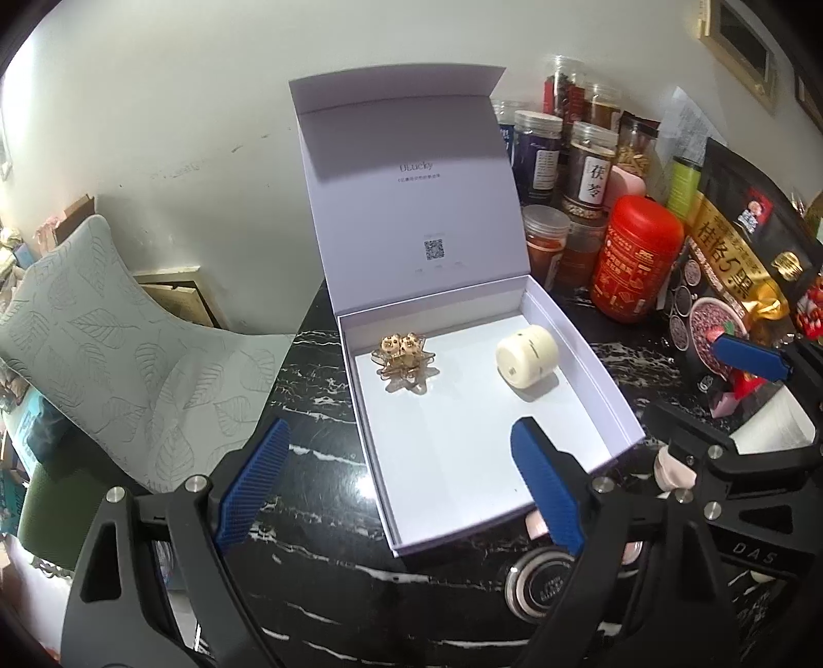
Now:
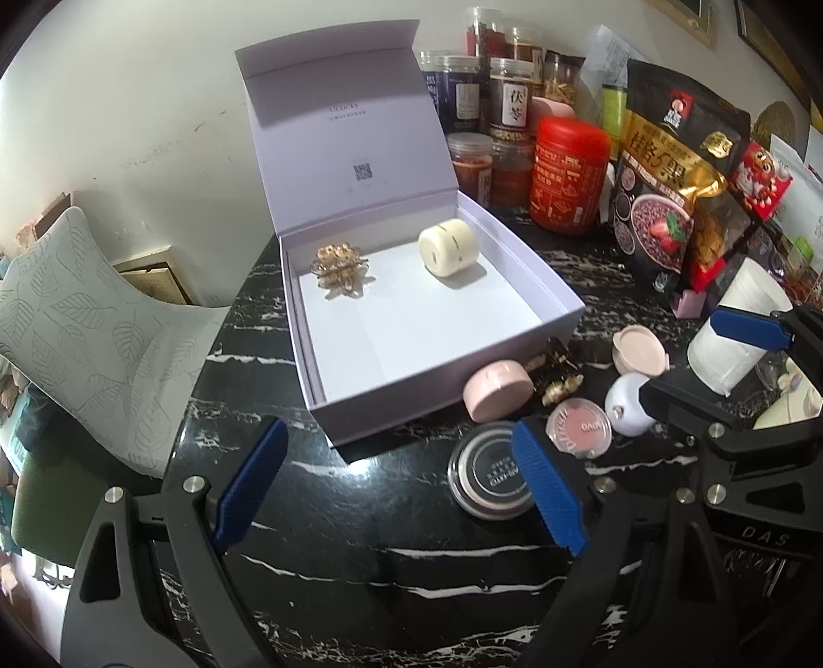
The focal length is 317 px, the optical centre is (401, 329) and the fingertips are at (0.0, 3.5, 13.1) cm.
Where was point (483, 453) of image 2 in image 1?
[540, 574]
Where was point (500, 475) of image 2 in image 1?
[550, 592]
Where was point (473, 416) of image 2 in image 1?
[533, 537]
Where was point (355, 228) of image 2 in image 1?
[420, 311]
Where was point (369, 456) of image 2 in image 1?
[432, 566]
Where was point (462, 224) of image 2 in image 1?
[544, 333]
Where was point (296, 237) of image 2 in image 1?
[356, 318]
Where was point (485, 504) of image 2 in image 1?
[534, 614]
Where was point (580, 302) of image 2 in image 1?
[640, 428]
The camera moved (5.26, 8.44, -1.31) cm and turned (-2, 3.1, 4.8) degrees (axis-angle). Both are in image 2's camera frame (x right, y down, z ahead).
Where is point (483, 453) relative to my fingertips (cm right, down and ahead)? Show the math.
Same point in image 1: (540, 574)
Lens distortion: too large to triangulate
Depth by eye: about 18.4 cm
Right of the camera: about 5.2 cm
Down from the camera: about 7.8 cm
Offset = (right, down, depth) - fingertips = (5.2, 7.8, 18.4) - (0.0, 3.5, 13.1) = (5.2, 4.3, 5.3) cm
Is that point where the fingertips would close? no
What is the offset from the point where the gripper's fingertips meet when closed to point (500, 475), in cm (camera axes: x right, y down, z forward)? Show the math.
Same point in image 1: (550, 592)
Lens distortion: too large to triangulate
Depth by eye: about 17.4 cm
Right of the camera: about 6.1 cm
Down from the camera: about 9.0 cm
Offset = (right, down, depth) - fingertips = (6.1, 9.0, 17.4) - (0.0, 3.5, 13.1) = (6.1, 5.5, 4.3) cm
Is that point where the fingertips would close? no
